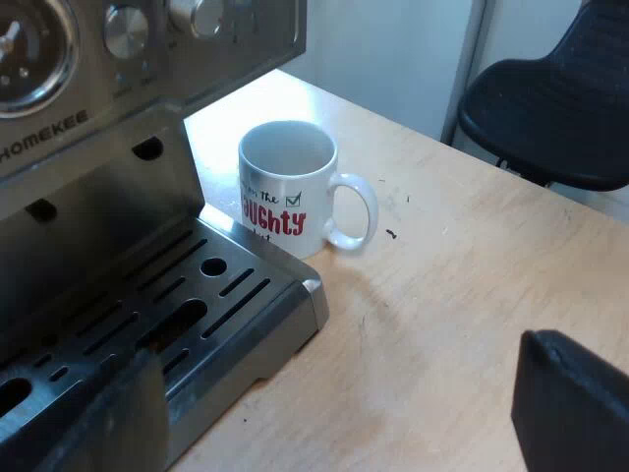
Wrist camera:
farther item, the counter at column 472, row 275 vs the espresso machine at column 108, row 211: the counter
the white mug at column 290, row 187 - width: 10.6 centimetres
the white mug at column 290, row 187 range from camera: 45.6 centimetres
